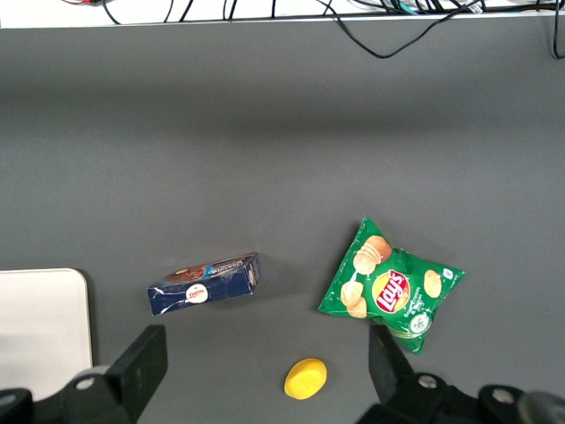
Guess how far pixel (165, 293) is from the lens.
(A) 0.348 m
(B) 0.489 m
(B)

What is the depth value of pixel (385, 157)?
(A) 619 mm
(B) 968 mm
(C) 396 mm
(A)

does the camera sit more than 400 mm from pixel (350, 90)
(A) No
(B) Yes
(B)

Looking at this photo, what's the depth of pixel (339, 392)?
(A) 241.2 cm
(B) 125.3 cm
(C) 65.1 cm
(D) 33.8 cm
(C)

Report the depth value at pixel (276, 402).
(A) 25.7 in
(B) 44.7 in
(A)

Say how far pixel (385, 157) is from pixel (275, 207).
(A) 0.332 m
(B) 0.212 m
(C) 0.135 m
(B)

